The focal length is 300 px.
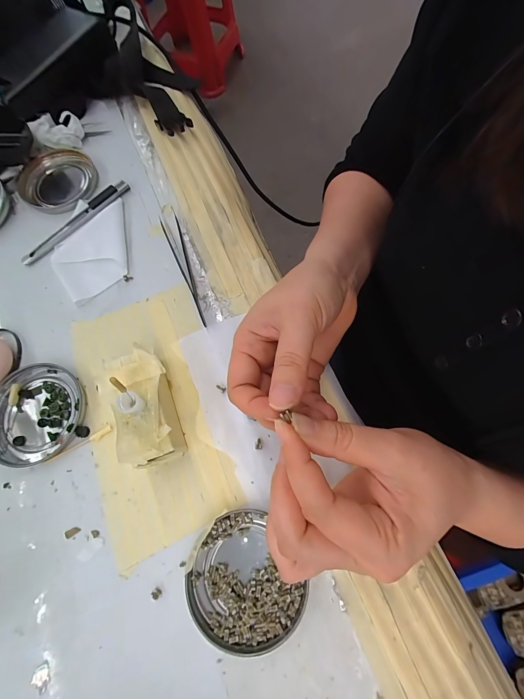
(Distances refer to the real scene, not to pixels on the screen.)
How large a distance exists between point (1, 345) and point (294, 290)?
25.8 cm

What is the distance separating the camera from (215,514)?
21.8cm

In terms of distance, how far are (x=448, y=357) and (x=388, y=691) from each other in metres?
0.21

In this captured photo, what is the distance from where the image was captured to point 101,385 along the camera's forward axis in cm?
22.1

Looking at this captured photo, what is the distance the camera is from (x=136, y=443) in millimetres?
203

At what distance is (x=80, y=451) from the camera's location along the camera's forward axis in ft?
0.78

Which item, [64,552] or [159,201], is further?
[159,201]

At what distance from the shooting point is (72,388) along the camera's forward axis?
0.25 meters

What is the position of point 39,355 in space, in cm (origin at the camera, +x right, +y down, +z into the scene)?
(-19.5, 0.5, 26.3)

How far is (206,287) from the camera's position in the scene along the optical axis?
0.904 feet

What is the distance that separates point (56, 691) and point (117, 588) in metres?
0.06

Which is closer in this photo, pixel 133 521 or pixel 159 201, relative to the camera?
pixel 133 521

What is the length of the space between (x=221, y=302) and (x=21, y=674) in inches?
11.45

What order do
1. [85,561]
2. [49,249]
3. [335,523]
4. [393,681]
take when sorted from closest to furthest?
[335,523], [393,681], [85,561], [49,249]

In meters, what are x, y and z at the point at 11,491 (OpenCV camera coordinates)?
(-0.192, 0.109, 0.232)

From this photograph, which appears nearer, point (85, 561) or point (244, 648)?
point (244, 648)

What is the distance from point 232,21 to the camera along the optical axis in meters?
1.47

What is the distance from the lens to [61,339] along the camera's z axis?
26.9 cm

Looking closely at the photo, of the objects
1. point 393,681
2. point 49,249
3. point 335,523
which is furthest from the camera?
point 49,249

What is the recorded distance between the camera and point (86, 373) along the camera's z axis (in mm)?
257

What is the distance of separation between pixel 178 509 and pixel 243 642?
0.294 feet

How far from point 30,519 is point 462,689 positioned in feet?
1.00

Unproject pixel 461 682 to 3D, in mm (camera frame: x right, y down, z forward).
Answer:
(120, 200, 180)
